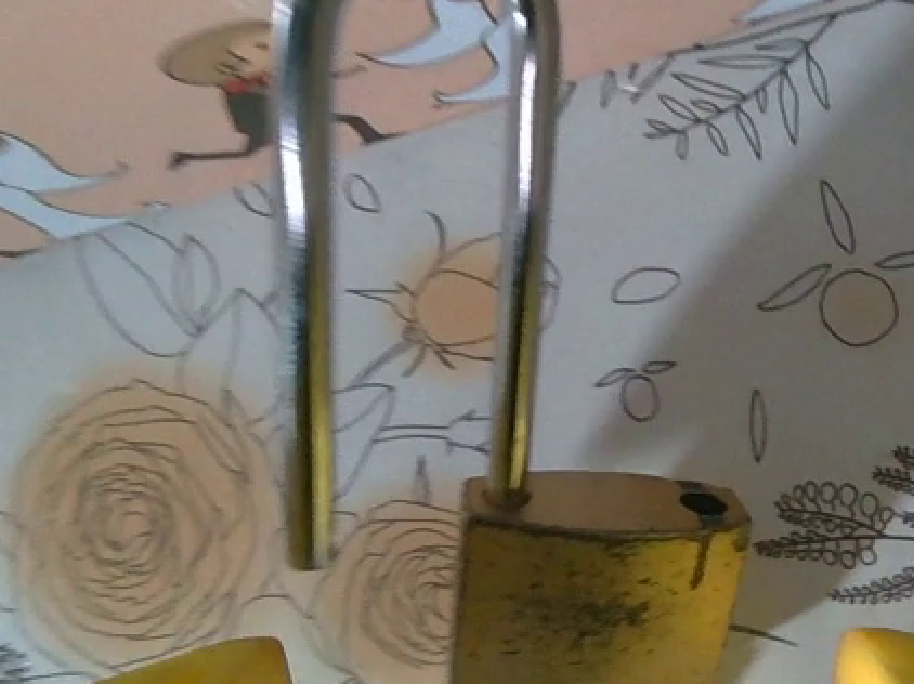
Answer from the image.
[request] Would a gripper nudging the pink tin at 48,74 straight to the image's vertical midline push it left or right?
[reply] right
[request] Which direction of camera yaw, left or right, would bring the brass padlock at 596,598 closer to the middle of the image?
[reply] right
